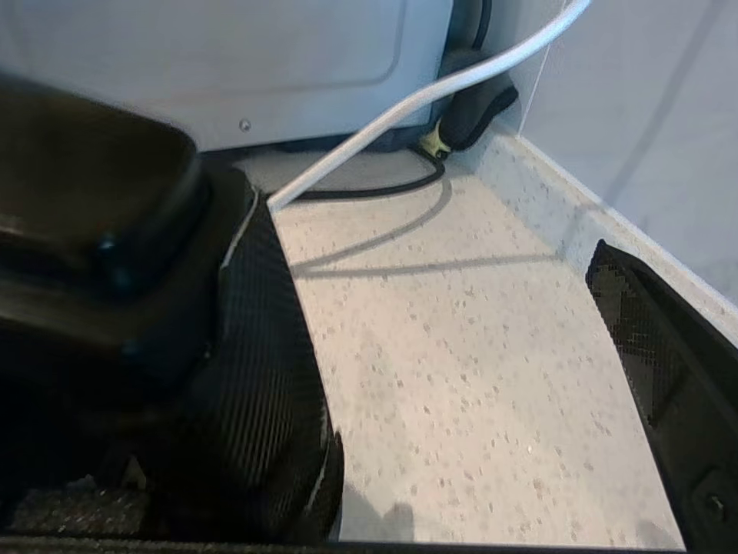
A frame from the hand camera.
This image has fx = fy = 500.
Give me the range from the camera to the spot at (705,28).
around 25.5 centimeters

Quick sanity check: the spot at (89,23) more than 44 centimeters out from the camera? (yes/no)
no

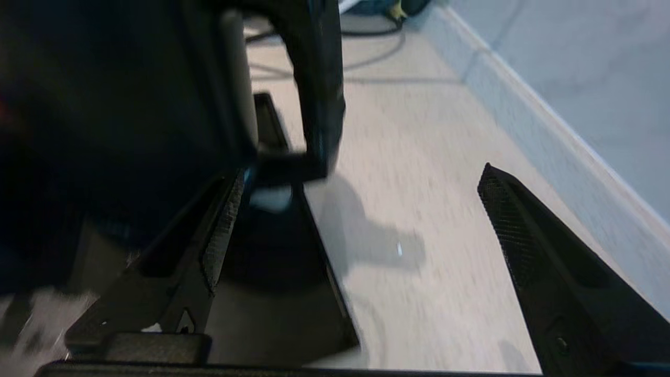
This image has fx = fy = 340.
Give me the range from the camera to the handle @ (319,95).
around 14.7 centimeters

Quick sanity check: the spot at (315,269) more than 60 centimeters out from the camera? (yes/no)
no

